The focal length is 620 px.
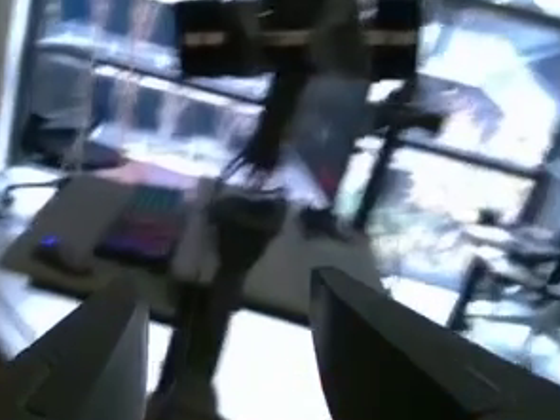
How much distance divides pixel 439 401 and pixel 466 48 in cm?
405.2

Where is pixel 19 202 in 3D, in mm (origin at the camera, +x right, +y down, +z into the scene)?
(-1539, -43, 3454)

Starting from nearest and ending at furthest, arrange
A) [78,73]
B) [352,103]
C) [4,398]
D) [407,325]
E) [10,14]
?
[4,398] < [407,325] < [352,103] < [10,14] < [78,73]

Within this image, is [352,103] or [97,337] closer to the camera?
[97,337]

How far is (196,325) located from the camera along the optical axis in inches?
30.51

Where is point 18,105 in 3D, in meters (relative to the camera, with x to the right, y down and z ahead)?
(-1.602, -0.639, 3.548)

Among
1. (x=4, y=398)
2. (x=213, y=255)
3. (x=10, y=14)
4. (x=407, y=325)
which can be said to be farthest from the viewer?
(x=10, y=14)

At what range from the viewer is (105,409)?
6.9cm

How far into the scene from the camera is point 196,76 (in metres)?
0.50

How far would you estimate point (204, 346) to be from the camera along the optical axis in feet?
2.55

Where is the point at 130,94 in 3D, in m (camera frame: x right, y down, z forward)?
(-0.899, -0.692, 3.567)

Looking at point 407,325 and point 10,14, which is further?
point 10,14

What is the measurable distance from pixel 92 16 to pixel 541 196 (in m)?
2.92

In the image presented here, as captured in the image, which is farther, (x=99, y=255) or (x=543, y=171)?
(x=543, y=171)

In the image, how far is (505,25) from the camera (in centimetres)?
382.8

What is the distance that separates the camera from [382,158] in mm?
1622

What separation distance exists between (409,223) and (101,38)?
2199mm

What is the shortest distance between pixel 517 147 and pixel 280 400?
3224 millimetres

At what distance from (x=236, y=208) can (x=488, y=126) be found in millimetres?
3409

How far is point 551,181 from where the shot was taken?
3.95 meters

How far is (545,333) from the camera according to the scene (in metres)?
3.84

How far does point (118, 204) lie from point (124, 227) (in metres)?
0.13

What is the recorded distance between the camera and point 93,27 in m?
3.58
